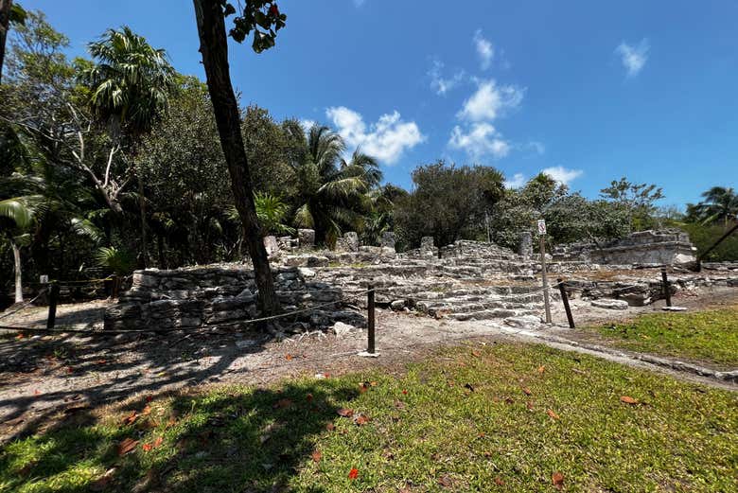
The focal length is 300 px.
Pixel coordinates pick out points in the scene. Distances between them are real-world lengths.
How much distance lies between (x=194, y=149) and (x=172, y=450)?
36.0 feet

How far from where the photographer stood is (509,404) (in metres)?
3.03

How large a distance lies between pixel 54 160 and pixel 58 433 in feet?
53.1

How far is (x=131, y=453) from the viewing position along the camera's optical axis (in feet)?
7.79

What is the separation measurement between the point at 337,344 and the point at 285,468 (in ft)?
9.93

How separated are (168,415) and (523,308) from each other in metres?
8.29

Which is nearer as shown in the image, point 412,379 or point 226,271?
point 412,379

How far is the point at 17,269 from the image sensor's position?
11078mm

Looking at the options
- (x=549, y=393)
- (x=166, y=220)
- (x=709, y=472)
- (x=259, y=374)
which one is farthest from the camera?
(x=166, y=220)

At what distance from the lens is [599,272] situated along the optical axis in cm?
1373

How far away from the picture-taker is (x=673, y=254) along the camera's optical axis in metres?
15.6

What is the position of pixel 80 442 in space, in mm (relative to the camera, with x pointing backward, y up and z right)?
(-2523, -1656, -2436)

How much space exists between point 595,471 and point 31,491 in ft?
12.6

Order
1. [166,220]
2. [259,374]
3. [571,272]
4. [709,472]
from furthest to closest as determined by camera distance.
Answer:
[166,220]
[571,272]
[259,374]
[709,472]

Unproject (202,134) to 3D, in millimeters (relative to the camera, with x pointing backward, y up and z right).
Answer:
(-10836, 4054, -6063)

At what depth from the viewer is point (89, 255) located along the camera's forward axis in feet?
51.4

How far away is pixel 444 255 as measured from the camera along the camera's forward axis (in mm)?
18375

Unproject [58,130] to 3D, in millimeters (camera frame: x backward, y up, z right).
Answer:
(-12305, 4798, -12815)

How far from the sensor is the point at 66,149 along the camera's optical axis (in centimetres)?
1313

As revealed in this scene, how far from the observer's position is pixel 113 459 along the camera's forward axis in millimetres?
2311

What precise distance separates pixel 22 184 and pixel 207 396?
13.9 metres

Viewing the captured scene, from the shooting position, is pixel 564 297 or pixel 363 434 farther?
pixel 564 297

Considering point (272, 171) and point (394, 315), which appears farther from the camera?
point (272, 171)
